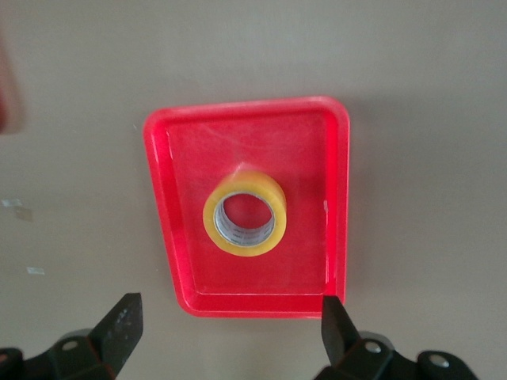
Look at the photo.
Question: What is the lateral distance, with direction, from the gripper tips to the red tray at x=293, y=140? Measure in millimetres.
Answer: 64 millimetres to the right.

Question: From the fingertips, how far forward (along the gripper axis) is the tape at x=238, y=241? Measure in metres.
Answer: Something like 0.265 metres.

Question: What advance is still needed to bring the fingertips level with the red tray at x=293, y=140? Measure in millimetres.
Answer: About 261 millimetres, forward only.

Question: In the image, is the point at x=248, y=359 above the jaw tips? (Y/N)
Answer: N.

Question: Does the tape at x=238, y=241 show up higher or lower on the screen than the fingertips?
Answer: The tape at x=238, y=241 is higher in the picture.

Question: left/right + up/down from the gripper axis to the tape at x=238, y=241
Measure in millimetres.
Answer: You'd move 10 millimetres to the left and 41 millimetres down.

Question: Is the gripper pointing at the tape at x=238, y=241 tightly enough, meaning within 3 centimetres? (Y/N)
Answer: N

